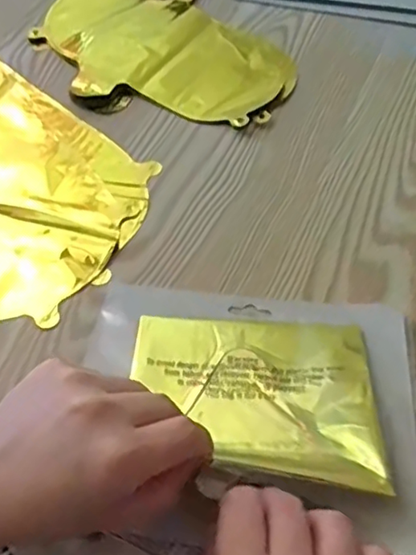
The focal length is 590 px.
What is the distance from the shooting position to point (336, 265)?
413 mm

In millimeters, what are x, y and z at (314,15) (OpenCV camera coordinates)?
(103, -254, 584)

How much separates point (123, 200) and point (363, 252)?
0.183 m

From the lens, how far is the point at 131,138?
1.616ft

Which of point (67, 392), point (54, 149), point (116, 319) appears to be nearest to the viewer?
point (67, 392)

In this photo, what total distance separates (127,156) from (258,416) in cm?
25.7

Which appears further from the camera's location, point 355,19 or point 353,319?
point 355,19

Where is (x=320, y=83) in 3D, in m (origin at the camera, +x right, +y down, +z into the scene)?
(0.098, -0.169, 0.523)

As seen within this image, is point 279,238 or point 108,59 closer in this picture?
point 279,238

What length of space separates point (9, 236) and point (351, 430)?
0.908 ft

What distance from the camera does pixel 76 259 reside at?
1.371ft

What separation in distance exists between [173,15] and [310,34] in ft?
0.441

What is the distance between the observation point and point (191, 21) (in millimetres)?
578

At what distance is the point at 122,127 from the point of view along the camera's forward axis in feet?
1.646

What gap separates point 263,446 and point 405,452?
0.072 metres

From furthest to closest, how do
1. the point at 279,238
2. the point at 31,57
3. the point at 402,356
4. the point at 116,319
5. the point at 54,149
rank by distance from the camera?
the point at 31,57, the point at 54,149, the point at 279,238, the point at 116,319, the point at 402,356

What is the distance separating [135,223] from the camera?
43.8 centimetres

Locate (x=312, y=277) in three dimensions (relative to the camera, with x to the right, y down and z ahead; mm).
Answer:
(71, 0, 408)

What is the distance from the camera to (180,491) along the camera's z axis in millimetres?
277

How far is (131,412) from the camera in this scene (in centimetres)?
24.6

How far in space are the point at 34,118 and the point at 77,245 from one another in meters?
0.157

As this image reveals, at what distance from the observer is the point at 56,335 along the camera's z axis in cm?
38.6

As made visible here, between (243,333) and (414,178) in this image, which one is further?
(414,178)
